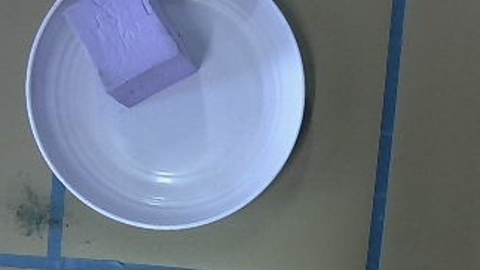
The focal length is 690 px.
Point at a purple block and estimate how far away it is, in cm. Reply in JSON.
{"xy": [135, 52], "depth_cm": 45.2}
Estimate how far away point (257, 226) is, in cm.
52.1
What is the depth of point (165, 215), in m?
0.504
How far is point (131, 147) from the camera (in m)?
0.514
